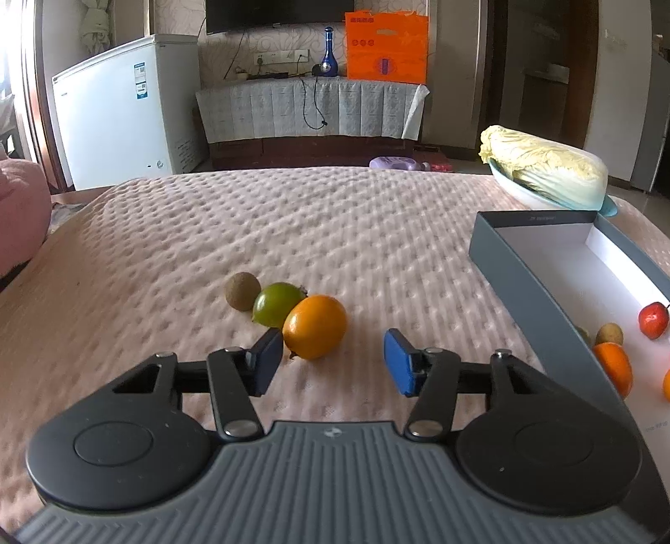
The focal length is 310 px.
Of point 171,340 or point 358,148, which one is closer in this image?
point 171,340

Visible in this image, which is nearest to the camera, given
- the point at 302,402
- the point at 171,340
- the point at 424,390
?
the point at 424,390

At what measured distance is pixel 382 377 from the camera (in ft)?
0.535

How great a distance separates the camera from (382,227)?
0.958 ft

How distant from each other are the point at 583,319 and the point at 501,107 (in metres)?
3.442

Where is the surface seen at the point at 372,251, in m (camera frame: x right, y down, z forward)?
(0.032, -0.009, 0.259)

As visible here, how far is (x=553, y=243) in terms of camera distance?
250mm

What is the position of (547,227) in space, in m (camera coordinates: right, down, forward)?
(0.203, -0.033, 0.247)

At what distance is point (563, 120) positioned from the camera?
192.0cm

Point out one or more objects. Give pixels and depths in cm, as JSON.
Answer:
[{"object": "orange fruit", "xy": [314, 327], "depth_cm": 16.3}, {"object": "grey box", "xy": [519, 268], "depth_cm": 18.0}, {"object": "green fruit", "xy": [274, 303], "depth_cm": 18.1}, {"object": "quilted bed", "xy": [335, 234], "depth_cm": 28.2}]

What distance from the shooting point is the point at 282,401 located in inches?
5.93

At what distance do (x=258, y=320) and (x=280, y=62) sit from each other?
198.4 cm

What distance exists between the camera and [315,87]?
1.397 meters

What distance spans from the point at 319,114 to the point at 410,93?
0.478m

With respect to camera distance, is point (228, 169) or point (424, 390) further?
point (228, 169)

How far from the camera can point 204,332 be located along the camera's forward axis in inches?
7.37

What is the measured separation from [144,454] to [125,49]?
1.781 meters

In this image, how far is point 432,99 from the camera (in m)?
1.722
